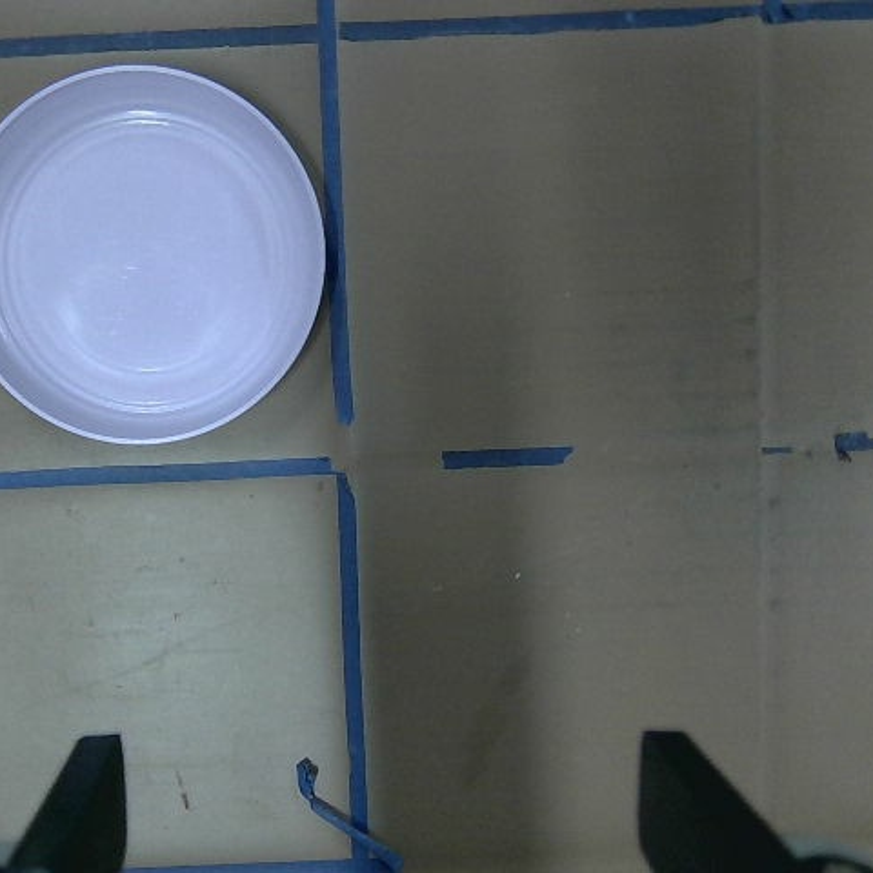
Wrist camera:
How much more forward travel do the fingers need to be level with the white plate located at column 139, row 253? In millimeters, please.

About 323mm.

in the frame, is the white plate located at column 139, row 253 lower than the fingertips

No.

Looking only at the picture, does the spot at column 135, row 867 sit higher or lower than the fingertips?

In the picture, the spot at column 135, row 867 appears lower than the fingertips.

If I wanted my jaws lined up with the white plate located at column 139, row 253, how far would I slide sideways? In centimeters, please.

Best guess: 11.4cm left.

